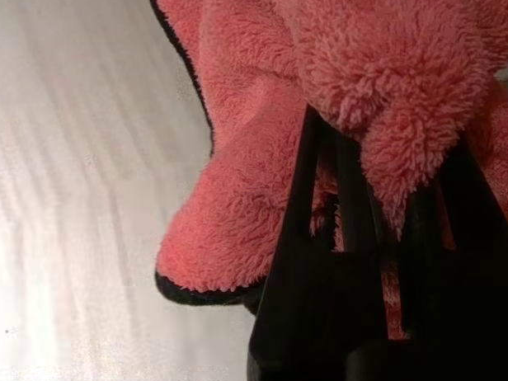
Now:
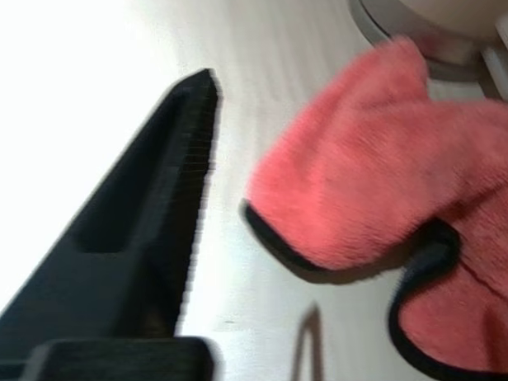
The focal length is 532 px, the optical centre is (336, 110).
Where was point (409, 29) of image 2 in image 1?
hidden
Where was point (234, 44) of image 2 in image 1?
[56, 115]
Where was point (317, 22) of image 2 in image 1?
[159, 44]
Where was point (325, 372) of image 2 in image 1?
out of view
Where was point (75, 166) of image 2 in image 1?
out of view
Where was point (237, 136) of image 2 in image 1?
[87, 249]
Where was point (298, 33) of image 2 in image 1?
[138, 68]
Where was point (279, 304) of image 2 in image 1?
out of view
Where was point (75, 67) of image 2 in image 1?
out of view
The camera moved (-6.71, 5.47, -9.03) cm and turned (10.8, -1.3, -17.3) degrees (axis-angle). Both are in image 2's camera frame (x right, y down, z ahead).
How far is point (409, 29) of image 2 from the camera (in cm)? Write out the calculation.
Same point in image 1: hidden, so can't triangulate
Depth by eye: about 34.4 cm
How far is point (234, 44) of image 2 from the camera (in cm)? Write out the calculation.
Same point in image 1: (56, 115)
Lens distortion: small
With the camera's turn undone = (56, 115) rotated by (-10.8, 1.3, 17.3) degrees = (66, 132)
Parallax in x = 66 - 234 = -168 px
Pixels from centre = 66 - 336 = -270 px
Depth = (focal length * move right - pixels from centre * move ahead) / parallax = (532 * (-6.71) - (-270) * (-9.03)) / (-168) = (-3569.72 - 2438.1) / (-168) = -6007.82 / (-168) = 35.8 cm
